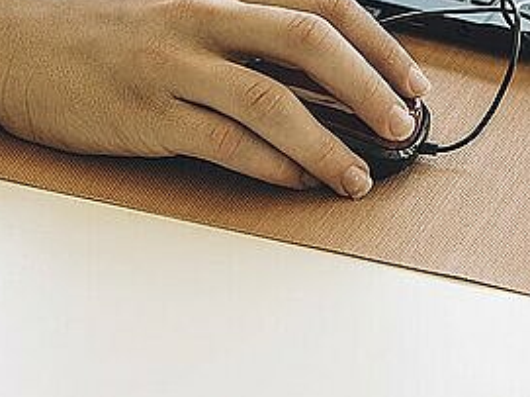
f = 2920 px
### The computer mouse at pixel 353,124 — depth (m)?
1.132 meters

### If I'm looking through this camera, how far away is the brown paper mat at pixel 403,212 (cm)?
111.1 centimeters

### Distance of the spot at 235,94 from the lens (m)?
1.120 meters

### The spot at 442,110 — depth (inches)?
46.2 inches

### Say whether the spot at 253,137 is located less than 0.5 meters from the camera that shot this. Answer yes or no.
no

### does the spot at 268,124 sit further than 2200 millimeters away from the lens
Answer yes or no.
no

